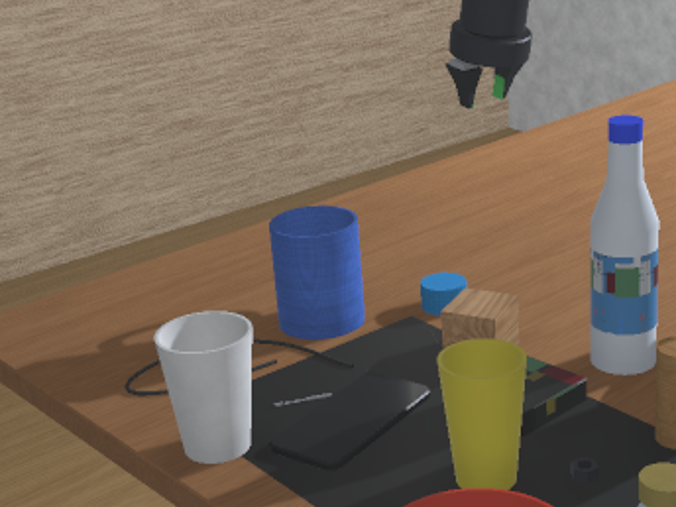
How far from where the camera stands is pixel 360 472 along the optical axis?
102.8 cm

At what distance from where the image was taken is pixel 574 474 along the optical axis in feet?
3.245

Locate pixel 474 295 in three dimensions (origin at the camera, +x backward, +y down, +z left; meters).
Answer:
(-1.211, 0.040, -0.131)

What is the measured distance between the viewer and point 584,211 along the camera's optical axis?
1.539m

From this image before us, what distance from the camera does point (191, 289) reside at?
1405 mm

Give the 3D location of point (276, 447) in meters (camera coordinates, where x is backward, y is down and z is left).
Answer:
(-1.061, 0.161, 0.051)

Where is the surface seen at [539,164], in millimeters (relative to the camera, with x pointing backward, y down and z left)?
(-1718, -121, -274)

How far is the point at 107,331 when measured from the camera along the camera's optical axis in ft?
4.335

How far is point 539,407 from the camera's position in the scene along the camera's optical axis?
1063 millimetres

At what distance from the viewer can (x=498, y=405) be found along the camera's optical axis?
946mm

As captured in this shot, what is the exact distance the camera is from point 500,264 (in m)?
1.406

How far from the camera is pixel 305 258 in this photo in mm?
1231
